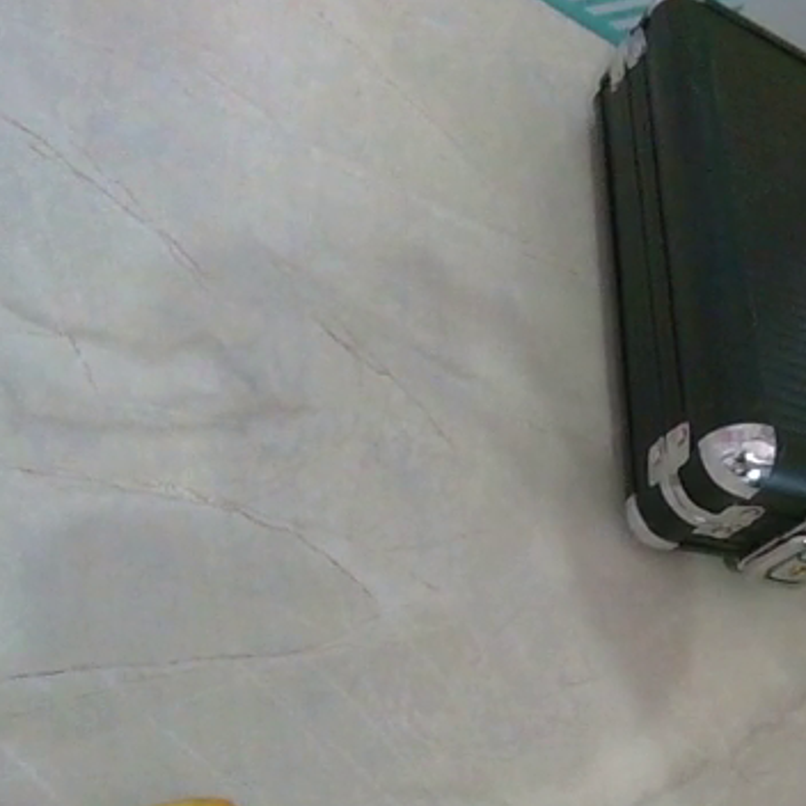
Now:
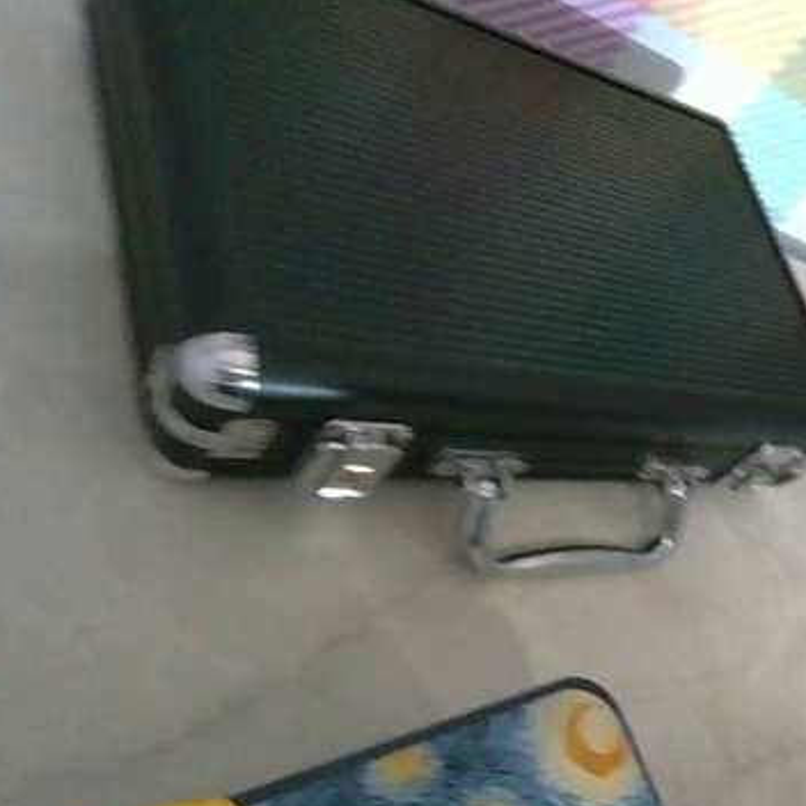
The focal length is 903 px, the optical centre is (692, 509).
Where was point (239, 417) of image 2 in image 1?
[739, 503]
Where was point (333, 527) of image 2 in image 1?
[763, 613]
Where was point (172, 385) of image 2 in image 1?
[689, 464]
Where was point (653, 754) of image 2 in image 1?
out of view
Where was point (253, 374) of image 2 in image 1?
[767, 464]
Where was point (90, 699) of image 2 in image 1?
[568, 752]
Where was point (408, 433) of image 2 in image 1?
out of view
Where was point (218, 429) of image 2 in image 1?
[717, 511]
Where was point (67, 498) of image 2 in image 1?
[558, 551]
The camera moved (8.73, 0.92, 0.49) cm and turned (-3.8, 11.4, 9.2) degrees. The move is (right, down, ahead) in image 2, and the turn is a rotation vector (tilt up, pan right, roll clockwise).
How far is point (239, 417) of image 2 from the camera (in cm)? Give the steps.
Match in image 1: (739, 503)
Lens distortion: small
Without the rotation = (739, 503) rotated by (3.8, -11.4, -9.2) degrees = (552, 450)
Parallax in x = 552 − 239 = 313 px
Pixels from centre = 552 − 692 = -140 px
Depth = (focal length × move right − pixels from centre × move ahead) / parallax = (903 × 8.73 − (-140) × 0.49) / 313 = (7883.19 − (-68.6)) / 313 = 7951.79 / 313 = 25.4 cm
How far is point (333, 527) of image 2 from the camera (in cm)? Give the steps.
Match in image 1: (763, 613)
Lens distortion: small
Without the rotation = (763, 613) rotated by (3.8, -11.4, -9.2) degrees = (594, 555)
Parallax in x = 594 − 333 = 261 px
Pixels from centre = 594 − 692 = -98 px
Depth = (focal length × move right − pixels from centre × move ahead) / parallax = (903 × 8.73 − (-98) × 0.49) / 261 = (7883.19 − (-48.02)) / 261 = 7931.21 / 261 = 30.4 cm
